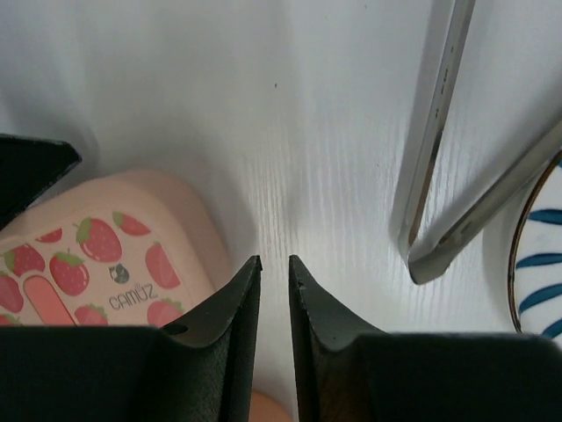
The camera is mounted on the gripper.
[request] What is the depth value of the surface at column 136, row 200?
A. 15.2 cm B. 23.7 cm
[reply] A. 15.2 cm
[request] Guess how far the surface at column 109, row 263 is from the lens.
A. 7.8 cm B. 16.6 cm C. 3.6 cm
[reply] B. 16.6 cm
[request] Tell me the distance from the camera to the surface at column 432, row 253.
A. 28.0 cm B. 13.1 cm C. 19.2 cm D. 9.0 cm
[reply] C. 19.2 cm
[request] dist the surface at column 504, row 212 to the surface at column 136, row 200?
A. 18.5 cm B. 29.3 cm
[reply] A. 18.5 cm
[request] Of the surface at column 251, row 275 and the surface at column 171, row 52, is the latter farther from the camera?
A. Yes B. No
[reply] A. Yes
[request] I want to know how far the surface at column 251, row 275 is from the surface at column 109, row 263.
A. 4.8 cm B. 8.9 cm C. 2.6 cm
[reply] B. 8.9 cm
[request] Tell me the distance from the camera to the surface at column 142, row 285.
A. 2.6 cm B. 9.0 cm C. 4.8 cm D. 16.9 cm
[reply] D. 16.9 cm
